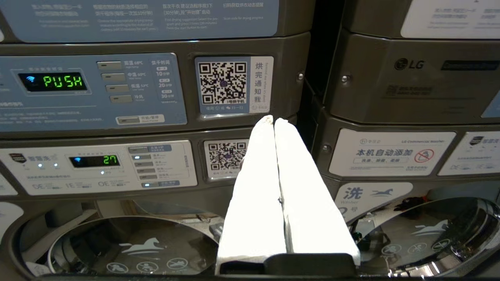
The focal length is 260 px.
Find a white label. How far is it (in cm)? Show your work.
Location: (372, 153)
Opposite edges: (334, 152), (441, 155)
Size in the image = sqrt((441 - 334)**2 + (155 - 152)**2) = 107 px
Real size ~ 19.2 cm
Distance from the camera = focal length * real size / size in the image = 260 * 19.2 / 107 = 46.7 cm
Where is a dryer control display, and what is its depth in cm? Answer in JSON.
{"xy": [66, 170], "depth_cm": 41.3}
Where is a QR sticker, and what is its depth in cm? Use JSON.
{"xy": [224, 151], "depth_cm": 42.1}
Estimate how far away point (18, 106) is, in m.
0.33
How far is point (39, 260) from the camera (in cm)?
58.9
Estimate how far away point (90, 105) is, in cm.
33.5
